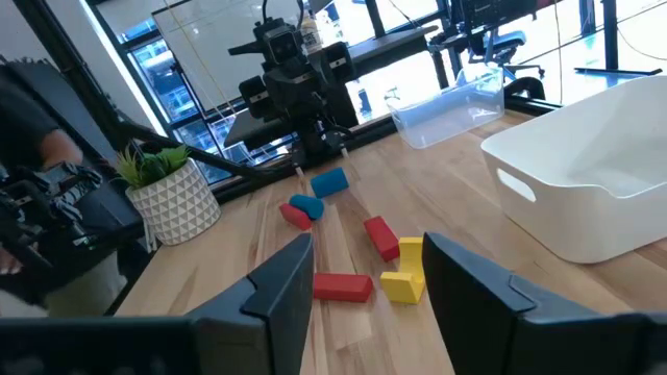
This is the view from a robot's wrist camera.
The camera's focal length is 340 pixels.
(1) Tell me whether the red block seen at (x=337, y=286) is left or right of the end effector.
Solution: left
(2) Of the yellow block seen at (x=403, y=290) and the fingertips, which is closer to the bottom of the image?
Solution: the yellow block seen at (x=403, y=290)
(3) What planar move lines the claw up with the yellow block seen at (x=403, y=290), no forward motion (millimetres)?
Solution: 47 to the right, 137 down
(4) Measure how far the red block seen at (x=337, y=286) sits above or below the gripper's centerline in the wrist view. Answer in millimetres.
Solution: 161 down
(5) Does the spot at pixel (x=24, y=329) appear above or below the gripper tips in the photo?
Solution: below
